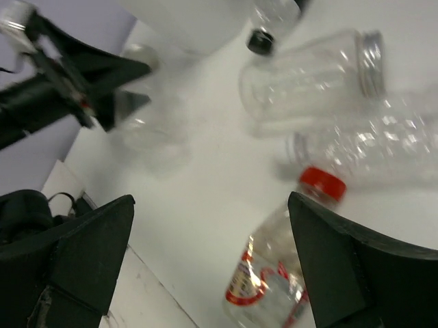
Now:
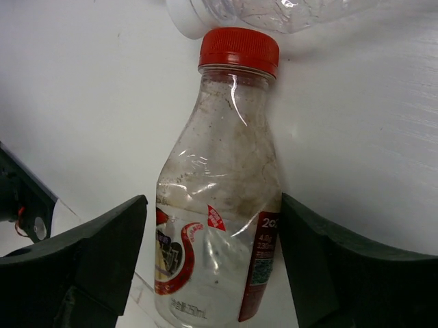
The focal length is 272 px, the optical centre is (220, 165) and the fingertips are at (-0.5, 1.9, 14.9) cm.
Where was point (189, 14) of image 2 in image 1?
[284, 155]
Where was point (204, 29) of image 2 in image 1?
[291, 164]
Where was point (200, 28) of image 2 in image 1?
[288, 164]
